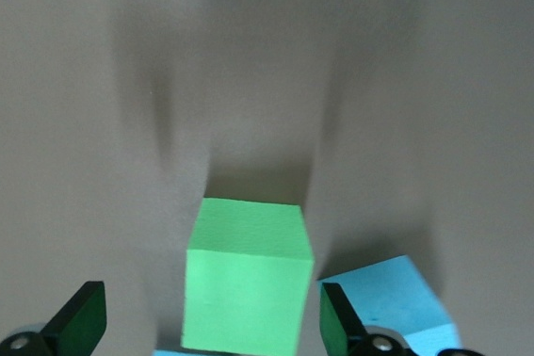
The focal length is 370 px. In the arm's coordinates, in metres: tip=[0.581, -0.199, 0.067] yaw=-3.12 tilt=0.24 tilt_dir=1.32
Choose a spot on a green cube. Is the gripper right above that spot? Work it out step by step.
Green cube: pixel (247, 287)
Where the gripper would land: (216, 285)
Offset right in the picture: about 0.016 m
Offset up in the picture: about -0.001 m
Picture right, in the arm's axes = (cos(yaw), sin(yaw)) = (cos(-3.12), sin(-3.12)) = (-1.000, -0.022)
Picture up, in the arm's axes = (-sin(yaw), cos(yaw)) = (0.022, -1.000)
Move = offset right * picture right + offset up * picture up = 0.016 * (-1.000, -0.022) + (-0.001) * (0.022, -1.000) = (-0.016, 0.001) m
Goal = tip + move = (0.581, -0.199) + (-0.016, 0.001) = (0.565, -0.198) m
Distance to move = sqrt((-0.016)^2 + 0.001^2) = 0.016 m
Lined up (within 0.02 m)? 0.016 < 0.02, so yes
